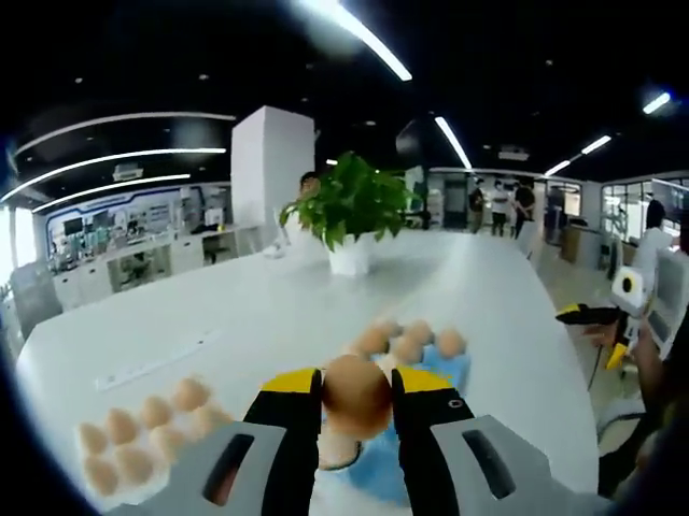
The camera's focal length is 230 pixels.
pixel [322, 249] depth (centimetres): 107.7
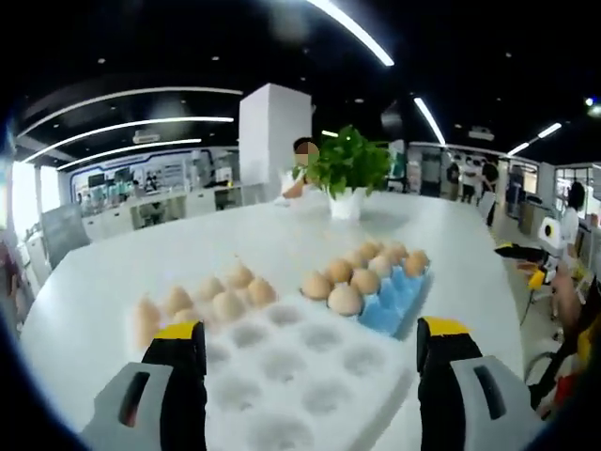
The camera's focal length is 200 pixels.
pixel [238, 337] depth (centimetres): 18.1
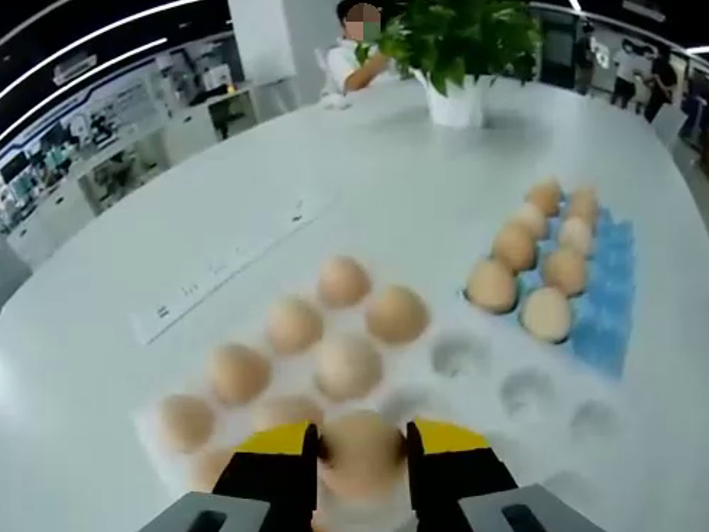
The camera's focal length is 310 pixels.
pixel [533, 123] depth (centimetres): 63.1
